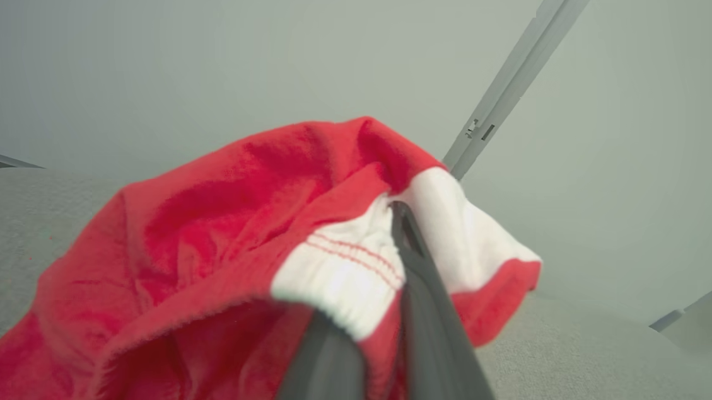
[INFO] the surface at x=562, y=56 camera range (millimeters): 485
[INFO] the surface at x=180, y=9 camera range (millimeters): 477
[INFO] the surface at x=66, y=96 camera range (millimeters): 571
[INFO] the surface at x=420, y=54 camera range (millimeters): 493
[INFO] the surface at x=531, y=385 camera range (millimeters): 325
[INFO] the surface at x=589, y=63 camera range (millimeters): 488
